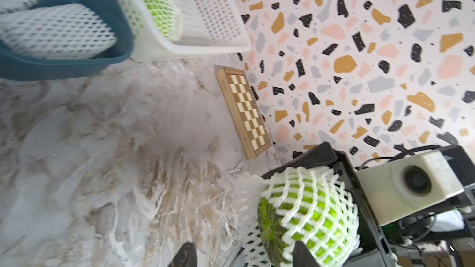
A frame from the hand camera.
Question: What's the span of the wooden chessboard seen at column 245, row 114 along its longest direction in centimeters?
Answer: It comes to about 23.9 cm.

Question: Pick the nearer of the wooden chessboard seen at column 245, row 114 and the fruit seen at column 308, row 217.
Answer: Looks like the fruit.

